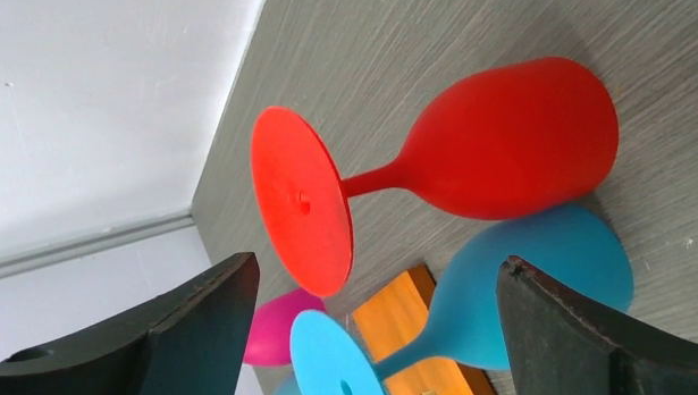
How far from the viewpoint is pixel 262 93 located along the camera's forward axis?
22.46 inches

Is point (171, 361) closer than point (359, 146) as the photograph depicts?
Yes

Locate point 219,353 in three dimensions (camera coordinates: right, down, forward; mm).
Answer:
(-29, 36, 114)

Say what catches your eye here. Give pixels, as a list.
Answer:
- red glass (510, 140)
- blue glass (571, 246)

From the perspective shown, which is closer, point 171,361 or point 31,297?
point 171,361

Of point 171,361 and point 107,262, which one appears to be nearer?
point 171,361

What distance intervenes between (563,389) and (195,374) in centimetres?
7.2

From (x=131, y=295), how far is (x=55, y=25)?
600 millimetres

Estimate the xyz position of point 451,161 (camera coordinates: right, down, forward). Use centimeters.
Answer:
(4.4, -1.5, 21.0)

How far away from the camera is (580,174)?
23.4cm

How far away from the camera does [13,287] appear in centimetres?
87.3

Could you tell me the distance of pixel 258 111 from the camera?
0.593 m

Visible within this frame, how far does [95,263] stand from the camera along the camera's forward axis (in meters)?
0.940

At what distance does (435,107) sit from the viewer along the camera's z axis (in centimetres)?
22.8

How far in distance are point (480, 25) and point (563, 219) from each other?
0.420 feet

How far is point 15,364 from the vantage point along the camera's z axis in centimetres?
6.3

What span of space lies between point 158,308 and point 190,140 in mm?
706

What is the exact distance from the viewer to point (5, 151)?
24.09 inches
